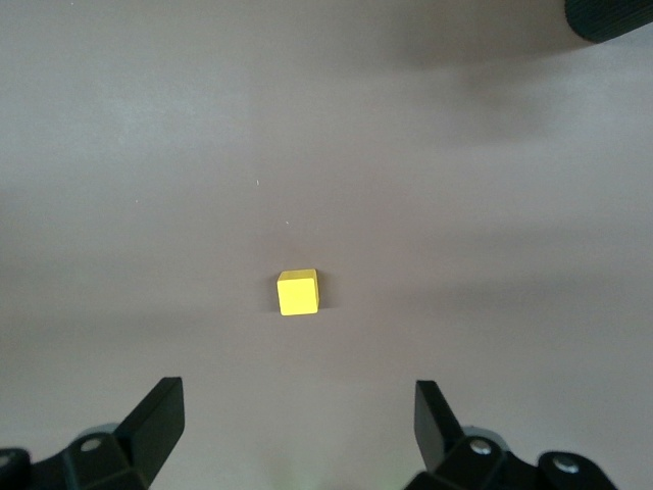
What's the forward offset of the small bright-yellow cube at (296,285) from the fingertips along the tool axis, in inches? Approximately 13.7 inches.
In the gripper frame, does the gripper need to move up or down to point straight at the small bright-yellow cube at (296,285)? Shift down.
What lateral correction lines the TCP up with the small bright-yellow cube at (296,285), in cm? Estimate: 2.8 centimeters left.
